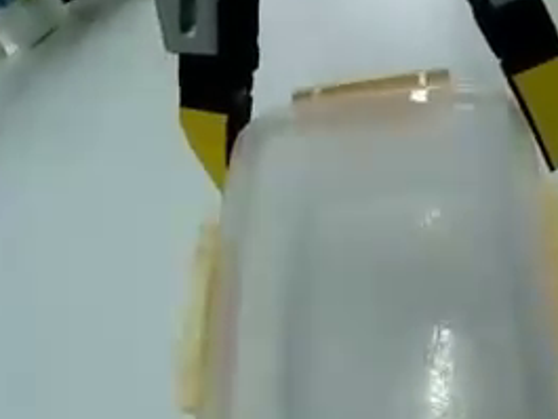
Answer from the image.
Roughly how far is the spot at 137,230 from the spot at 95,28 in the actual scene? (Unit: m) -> Straight-line distance, the spot at 137,230 to the spot at 95,28: 0.454 metres.
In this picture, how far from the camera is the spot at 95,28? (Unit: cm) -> In camera coordinates, the spot at 95,28 has a depth of 58.0 centimetres.
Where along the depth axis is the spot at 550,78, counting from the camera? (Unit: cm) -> The distance between the lens and the spot at 550,78 is 11.2 centimetres.
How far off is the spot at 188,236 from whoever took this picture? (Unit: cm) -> The estimated depth of the spot at 188,236 from the camera is 25.5 centimetres.
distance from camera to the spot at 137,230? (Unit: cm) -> The distance from the camera to the spot at 137,230 is 27.7 centimetres.
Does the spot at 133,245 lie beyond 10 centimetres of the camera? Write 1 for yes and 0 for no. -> 1
